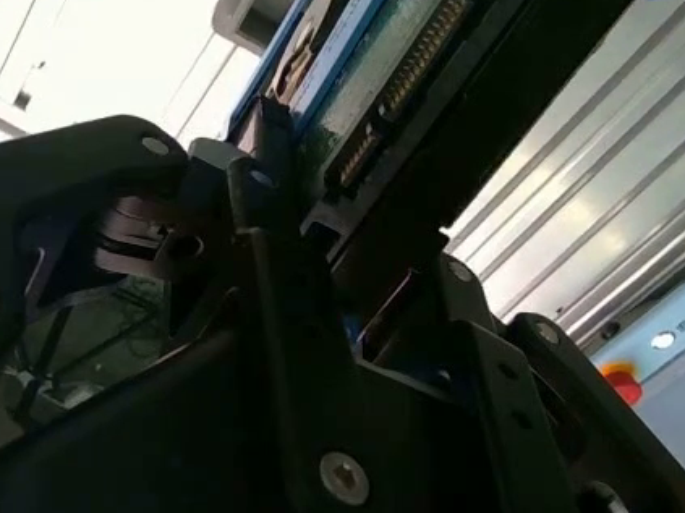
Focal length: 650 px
Q1. what is distance of the spot at [669, 463] to the camera
I need it in centimeters.
A1. 10.8

Q2. Tell me the distance from the viewpoint to the spot at [80, 63]. I need it in centimeters.
A2. 39.6

Q3. Which one is deeper in the image, the spot at [519, 201] or the spot at [2, 201]?
A3. spot at [519, 201]

